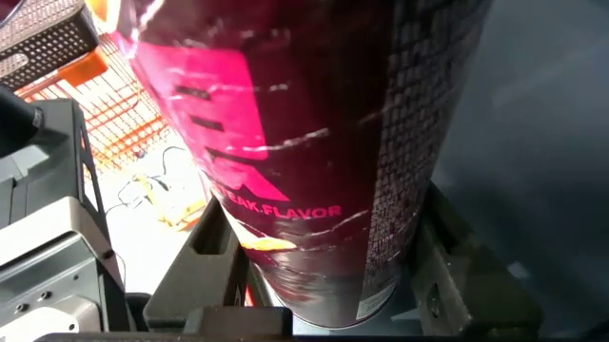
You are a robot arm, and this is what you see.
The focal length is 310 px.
Compare the depth of pixel <181, 180> and pixel <343, 289>. Which is farther? Answer in a sentence. Pixel <181, 180>, it's more distant.
Is the camera more than 32 centimeters away from pixel <476, 182>? No
Compute the depth of pixel <169, 298> in camera coordinates. Tell me briefly. Maybe 7.3 centimeters.
Measure the straight-line distance from pixel <168, 166> to pixel <355, 261>. Tell me briefly. About 154.5 centimeters.
the depth at pixel <168, 166>? Answer in a sentence. The depth is 147.9 centimeters.
Distance from pixel <181, 180> to pixel <42, 169>? Answer in a sentence. My estimate is 105.5 centimeters.
